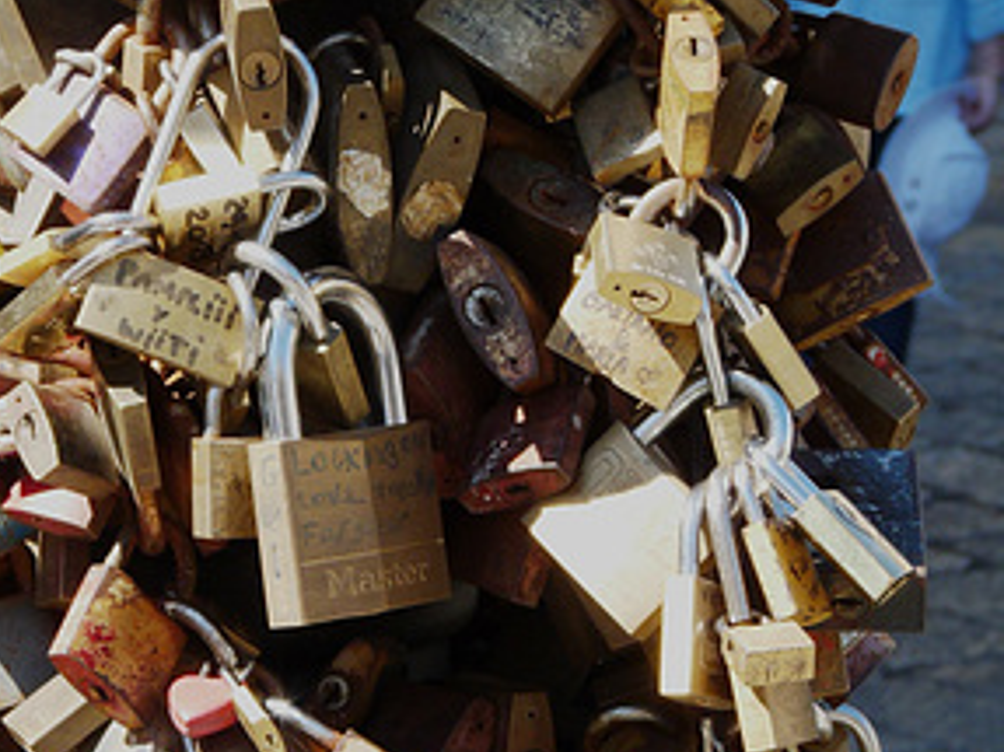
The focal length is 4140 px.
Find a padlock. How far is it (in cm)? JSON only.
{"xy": [341, 501], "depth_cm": 110.3}
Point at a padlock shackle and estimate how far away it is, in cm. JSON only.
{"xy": [372, 334], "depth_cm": 112.2}
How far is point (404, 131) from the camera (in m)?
1.14
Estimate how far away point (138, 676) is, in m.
1.13
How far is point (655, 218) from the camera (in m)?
1.11
